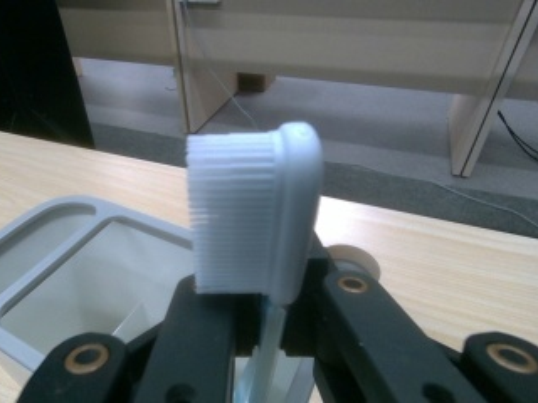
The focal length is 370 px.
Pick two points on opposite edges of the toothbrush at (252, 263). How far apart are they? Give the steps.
Real size ≈ 2.0 cm
Opposite edges: (195, 266), (304, 261)
Size in pixels = √((304 − 195)² + (266 − 261)²) = 109 px
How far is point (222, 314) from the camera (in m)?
0.065
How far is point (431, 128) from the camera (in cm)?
180.7
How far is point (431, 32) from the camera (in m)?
1.215
